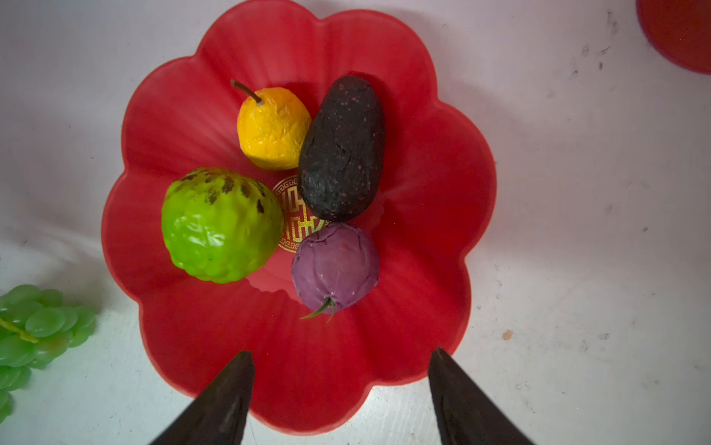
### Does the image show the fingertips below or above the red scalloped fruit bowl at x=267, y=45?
below

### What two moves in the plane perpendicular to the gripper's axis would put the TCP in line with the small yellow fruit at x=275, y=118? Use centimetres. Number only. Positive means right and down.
[-3.9, -7.1]

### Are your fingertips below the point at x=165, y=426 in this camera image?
no

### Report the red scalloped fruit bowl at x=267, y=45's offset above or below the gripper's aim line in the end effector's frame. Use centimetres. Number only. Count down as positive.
-11.2

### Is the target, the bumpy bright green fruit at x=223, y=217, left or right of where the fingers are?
left

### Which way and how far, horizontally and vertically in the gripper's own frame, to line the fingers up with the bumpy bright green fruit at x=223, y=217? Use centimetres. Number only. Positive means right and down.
[-6.5, -2.7]

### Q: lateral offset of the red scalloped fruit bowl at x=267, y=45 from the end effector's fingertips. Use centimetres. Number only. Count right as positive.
-5.0

